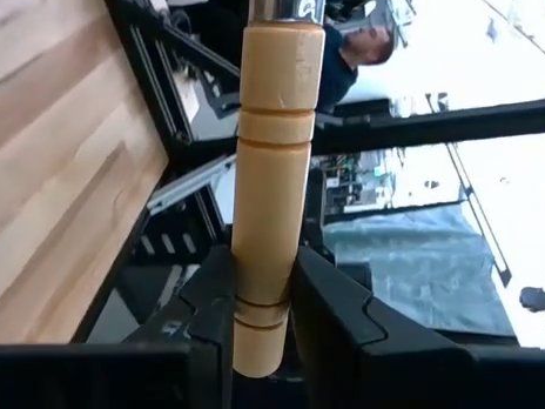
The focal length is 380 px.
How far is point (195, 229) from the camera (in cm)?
68.8
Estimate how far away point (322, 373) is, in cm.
7.2
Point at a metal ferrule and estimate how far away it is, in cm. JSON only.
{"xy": [282, 4], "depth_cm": 7.4}
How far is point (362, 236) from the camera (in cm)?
215.8
